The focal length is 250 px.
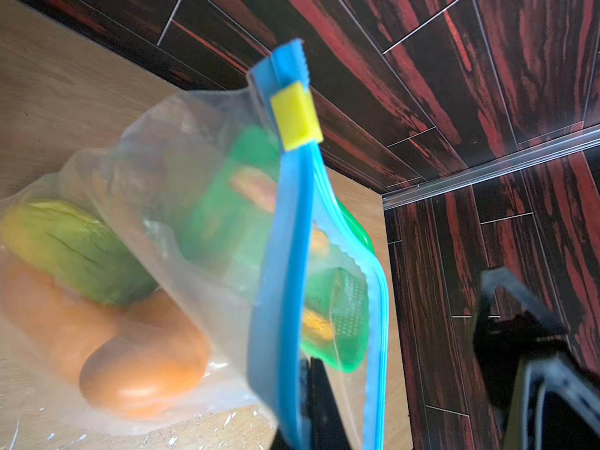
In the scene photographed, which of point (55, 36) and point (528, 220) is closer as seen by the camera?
point (55, 36)

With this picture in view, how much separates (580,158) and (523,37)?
419 mm

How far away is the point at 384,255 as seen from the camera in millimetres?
808

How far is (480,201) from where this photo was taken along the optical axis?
0.690m

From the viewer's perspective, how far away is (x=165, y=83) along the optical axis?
0.397 meters

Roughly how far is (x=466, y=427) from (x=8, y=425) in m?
0.859

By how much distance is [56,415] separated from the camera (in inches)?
9.62

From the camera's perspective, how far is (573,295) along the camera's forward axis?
0.534 meters

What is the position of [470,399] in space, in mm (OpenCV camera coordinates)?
(439, 420, 631)

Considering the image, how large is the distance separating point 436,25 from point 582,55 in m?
0.252

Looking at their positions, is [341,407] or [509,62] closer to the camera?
[341,407]

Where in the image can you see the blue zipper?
(281, 272)

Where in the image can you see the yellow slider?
(296,117)

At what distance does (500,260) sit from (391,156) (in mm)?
376

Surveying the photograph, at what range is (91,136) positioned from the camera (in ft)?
1.032

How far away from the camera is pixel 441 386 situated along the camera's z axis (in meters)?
0.682

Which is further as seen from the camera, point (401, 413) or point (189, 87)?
point (401, 413)

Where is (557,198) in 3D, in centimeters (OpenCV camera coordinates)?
(60.6, -6.0, 58.1)

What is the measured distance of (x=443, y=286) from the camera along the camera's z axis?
2.354 feet
